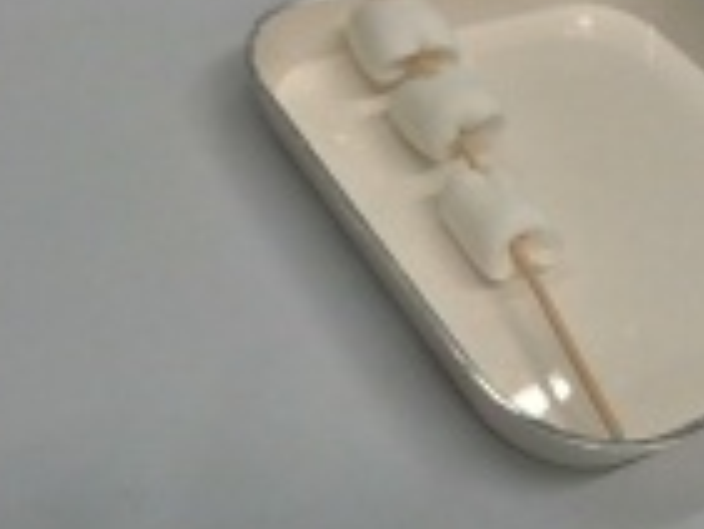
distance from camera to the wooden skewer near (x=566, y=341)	24 centimeters
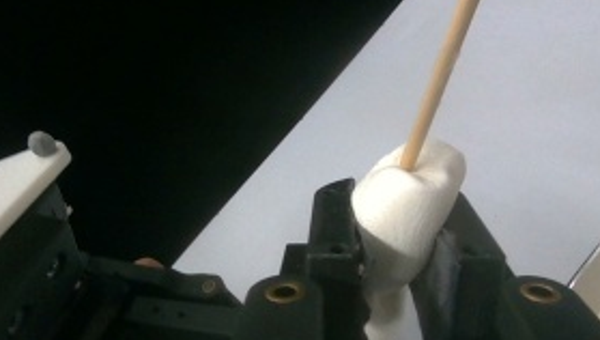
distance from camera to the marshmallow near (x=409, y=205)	9 centimeters
